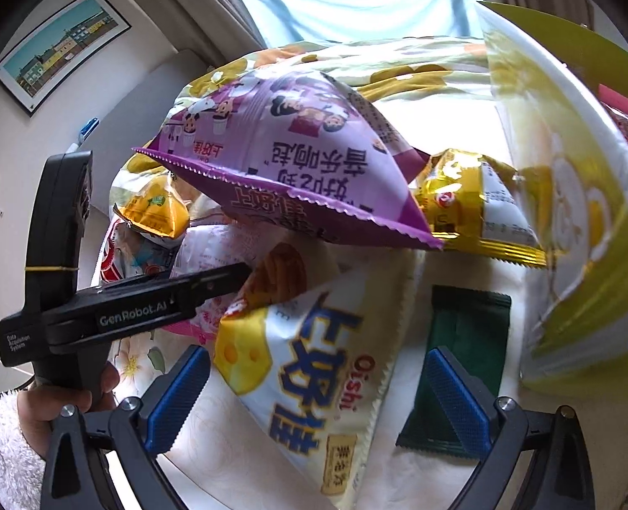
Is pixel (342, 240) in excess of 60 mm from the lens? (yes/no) Yes.
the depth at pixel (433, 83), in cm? Approximately 51.0 cm.
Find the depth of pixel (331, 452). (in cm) Approximately 7.0 cm.
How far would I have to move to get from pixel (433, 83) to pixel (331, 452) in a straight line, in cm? Approximately 75.0 cm.
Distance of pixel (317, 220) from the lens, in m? Approximately 0.084 m.
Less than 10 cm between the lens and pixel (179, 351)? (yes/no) No.
